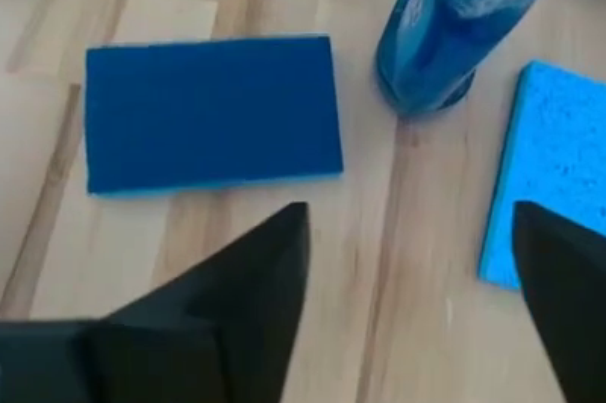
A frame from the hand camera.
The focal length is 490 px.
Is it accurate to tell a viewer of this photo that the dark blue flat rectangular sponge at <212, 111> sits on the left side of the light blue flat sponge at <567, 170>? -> Yes.
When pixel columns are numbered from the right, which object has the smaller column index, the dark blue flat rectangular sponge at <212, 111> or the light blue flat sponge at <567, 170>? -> The light blue flat sponge.
